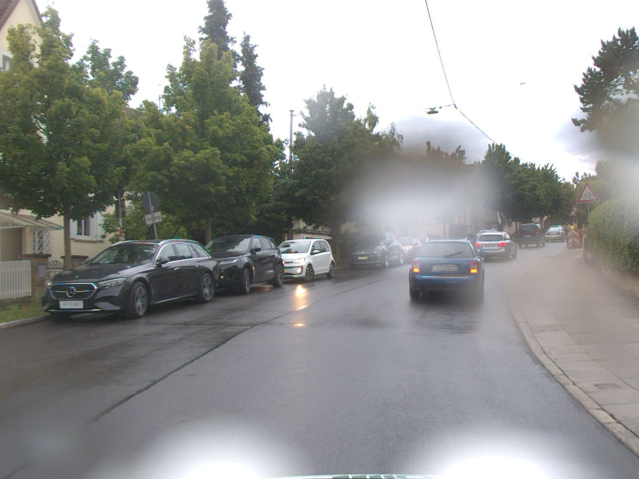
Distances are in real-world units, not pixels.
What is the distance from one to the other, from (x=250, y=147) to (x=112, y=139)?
696cm

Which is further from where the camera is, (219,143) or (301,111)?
(301,111)

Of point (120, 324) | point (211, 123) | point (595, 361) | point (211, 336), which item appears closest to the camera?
point (595, 361)

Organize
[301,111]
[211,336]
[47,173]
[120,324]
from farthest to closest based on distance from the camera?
[301,111] → [47,173] → [120,324] → [211,336]

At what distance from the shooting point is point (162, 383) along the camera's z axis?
6763 millimetres

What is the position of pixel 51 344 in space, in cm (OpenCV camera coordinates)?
(-400, 149, 984)

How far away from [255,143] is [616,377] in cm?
1662

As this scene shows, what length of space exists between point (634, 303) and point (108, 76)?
1391cm

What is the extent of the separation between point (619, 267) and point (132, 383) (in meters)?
11.5

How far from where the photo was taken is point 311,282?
2148 cm

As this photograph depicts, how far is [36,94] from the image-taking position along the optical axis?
14.6m

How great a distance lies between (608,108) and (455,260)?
3508 cm

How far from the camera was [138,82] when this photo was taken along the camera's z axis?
17.5 m

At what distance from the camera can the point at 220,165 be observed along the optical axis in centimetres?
2037

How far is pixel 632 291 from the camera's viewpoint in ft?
45.0

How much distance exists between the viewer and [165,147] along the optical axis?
20207mm

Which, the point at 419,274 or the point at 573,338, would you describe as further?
the point at 419,274

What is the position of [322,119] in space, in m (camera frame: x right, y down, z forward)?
(0.19, -5.75, 32.48)

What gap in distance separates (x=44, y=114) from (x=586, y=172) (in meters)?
21.8

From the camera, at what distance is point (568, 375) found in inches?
281

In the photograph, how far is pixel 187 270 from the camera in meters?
14.6

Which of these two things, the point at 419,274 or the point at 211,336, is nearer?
the point at 211,336

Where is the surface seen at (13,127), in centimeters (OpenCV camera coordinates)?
(-698, -244, 1507)
